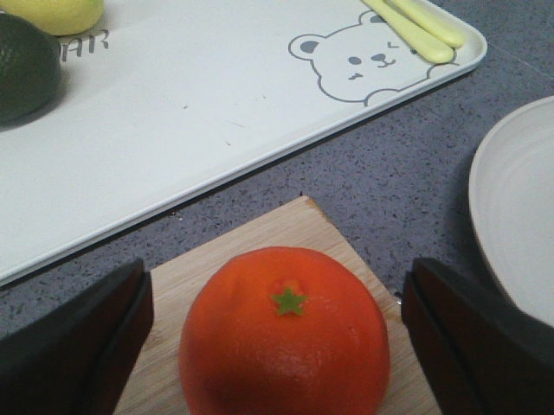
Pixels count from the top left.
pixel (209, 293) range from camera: 137 millimetres
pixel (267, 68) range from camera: 314 millimetres
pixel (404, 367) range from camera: 167 millimetres
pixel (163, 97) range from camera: 297 millimetres
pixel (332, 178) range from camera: 249 millimetres
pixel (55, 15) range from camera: 313 millimetres
